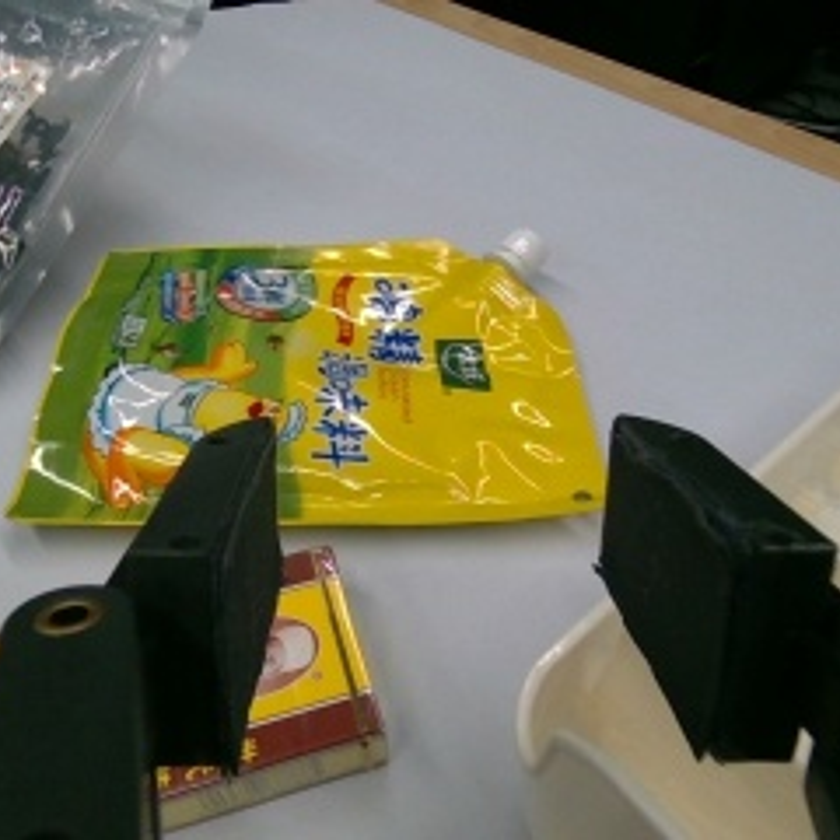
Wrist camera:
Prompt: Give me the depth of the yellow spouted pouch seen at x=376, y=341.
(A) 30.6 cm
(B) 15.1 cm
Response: A

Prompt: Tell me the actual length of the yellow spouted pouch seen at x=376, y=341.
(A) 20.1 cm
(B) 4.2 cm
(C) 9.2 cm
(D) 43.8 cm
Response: A

